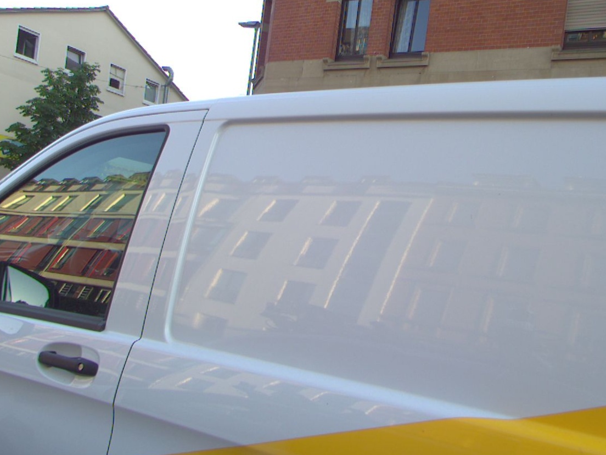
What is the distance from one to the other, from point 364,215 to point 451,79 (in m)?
0.33

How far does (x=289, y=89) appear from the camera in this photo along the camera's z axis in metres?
1.35

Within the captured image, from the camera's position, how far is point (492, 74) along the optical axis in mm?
1068

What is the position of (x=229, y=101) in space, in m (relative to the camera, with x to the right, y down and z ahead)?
(-0.21, -0.34, 1.52)

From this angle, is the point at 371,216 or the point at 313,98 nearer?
the point at 371,216

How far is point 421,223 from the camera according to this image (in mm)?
1149

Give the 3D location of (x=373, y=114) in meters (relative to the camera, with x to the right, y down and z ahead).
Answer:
(0.16, -0.25, 1.25)

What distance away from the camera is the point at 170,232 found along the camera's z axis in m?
1.60

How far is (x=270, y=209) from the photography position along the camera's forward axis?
132 cm

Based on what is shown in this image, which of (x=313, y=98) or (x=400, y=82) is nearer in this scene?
(x=400, y=82)

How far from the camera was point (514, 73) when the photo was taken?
3.48ft

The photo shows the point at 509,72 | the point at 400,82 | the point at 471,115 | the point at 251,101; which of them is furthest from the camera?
the point at 251,101

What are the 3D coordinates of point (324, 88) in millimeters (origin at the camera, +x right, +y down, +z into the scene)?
(53, -326, 1332)

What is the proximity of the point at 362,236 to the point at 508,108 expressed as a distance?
15.5 inches

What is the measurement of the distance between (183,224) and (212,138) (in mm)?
240

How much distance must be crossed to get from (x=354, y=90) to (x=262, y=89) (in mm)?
241

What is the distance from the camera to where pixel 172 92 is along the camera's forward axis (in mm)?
1425

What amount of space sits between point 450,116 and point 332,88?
30 cm

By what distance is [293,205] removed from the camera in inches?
51.3

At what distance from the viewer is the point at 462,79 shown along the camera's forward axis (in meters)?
1.13

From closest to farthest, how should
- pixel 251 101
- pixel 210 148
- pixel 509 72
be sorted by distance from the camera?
pixel 509 72 → pixel 251 101 → pixel 210 148

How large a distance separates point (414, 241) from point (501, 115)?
0.30 meters

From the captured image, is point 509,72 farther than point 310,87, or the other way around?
point 310,87
